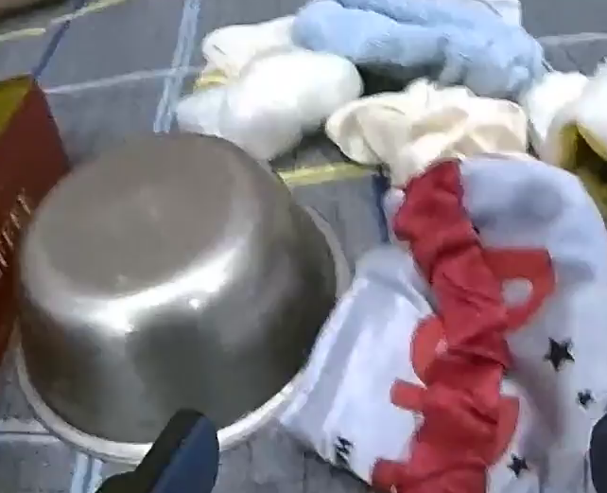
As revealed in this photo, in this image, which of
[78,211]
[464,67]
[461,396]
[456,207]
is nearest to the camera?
[461,396]

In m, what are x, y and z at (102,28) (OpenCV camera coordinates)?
(-0.146, -0.150, 0.372)

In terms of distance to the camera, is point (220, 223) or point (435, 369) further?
point (220, 223)

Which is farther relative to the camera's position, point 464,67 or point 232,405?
point 464,67

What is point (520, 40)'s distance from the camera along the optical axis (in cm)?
23.7

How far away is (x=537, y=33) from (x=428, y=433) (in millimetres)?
276

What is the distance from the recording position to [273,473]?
0.152 meters

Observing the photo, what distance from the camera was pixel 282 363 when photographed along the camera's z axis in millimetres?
170

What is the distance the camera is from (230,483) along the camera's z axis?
0.498 feet

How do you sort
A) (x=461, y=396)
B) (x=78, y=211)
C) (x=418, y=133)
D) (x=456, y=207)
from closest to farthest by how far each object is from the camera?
(x=461, y=396) → (x=456, y=207) → (x=78, y=211) → (x=418, y=133)

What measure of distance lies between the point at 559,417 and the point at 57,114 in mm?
296

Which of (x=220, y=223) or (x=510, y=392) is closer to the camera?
(x=510, y=392)

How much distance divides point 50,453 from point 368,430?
0.101 m

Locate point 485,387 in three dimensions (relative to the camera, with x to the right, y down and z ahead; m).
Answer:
(0.045, 0.035, 0.137)

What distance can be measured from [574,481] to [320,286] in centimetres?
9.9

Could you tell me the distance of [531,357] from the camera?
0.135 metres

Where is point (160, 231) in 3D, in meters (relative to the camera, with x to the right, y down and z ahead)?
(-0.042, -0.004, 0.167)

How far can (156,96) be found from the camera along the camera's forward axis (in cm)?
30.4

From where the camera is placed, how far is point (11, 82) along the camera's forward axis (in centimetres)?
24.4

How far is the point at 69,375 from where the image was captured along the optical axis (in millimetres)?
160

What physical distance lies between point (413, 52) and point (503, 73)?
4.0 cm

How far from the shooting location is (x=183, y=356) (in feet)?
0.512
